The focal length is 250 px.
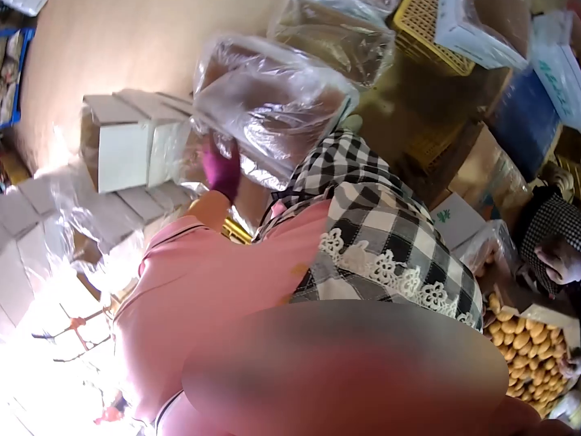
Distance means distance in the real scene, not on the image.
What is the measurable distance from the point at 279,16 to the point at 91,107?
772 millimetres

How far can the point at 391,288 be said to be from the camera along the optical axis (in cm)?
17.5

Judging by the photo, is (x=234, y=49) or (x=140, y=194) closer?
(x=234, y=49)

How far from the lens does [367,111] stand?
3.686 feet

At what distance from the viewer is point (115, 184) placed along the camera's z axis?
68.8cm

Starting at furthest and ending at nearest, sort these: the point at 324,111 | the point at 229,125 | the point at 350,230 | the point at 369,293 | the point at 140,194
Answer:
the point at 140,194
the point at 229,125
the point at 324,111
the point at 350,230
the point at 369,293

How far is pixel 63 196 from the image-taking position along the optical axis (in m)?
0.53

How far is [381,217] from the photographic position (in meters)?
0.22

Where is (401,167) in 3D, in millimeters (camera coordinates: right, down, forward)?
(482, -213, 991)

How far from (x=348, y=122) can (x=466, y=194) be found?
618 mm

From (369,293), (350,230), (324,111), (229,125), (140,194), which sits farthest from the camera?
(140,194)

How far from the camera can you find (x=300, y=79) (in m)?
0.51

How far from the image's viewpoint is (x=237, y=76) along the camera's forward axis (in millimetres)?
579

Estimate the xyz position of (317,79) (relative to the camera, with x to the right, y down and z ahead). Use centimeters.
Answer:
(6.7, -30.5, 49.5)

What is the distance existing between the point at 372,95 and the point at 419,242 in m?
1.10

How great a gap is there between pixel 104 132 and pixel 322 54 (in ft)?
2.50

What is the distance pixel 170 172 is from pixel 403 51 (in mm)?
1118

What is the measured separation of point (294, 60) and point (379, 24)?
501 millimetres

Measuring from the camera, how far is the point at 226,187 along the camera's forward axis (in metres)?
0.47

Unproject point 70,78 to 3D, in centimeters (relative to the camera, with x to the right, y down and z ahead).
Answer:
(-147.0, -96.6, 100.5)

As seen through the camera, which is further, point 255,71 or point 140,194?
point 140,194

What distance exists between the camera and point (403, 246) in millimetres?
199
